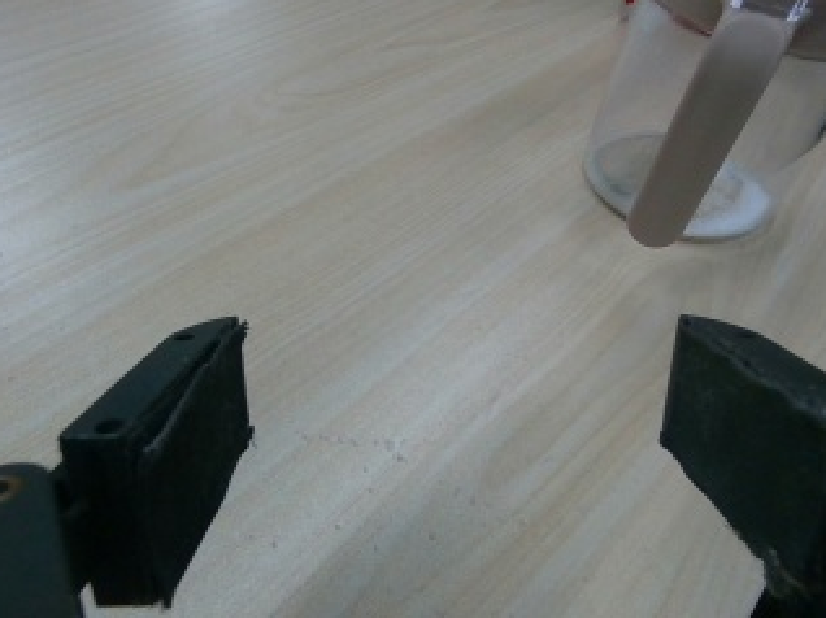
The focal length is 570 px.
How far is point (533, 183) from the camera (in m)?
0.239
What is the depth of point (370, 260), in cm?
20.4
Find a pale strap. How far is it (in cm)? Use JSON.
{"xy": [705, 123], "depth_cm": 15.5}
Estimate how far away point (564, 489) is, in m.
0.155
